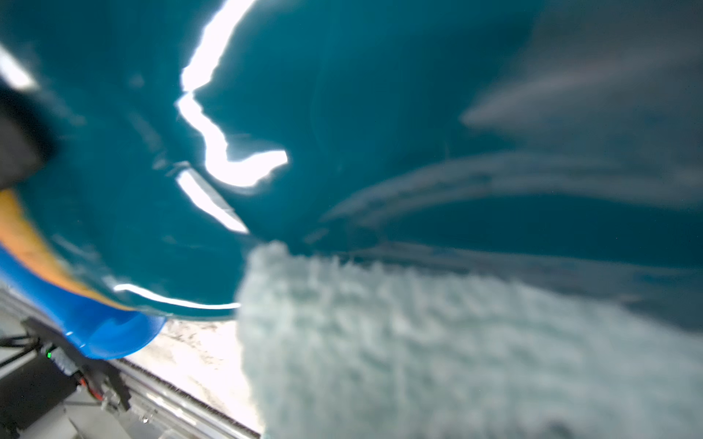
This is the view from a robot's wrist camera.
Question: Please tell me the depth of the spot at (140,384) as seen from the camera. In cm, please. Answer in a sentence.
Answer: The estimated depth of the spot at (140,384) from the camera is 26.2 centimeters.

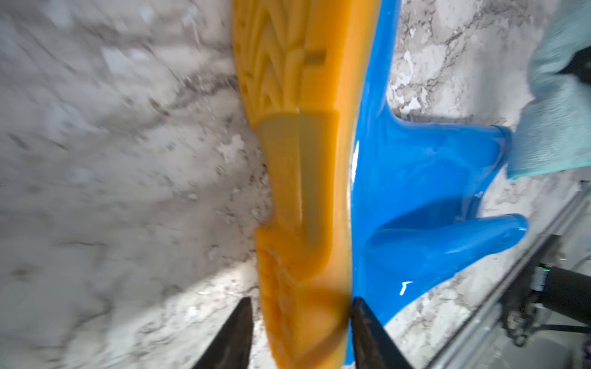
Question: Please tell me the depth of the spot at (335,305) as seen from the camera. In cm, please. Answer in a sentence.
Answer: The estimated depth of the spot at (335,305) from the camera is 8.1 centimeters.

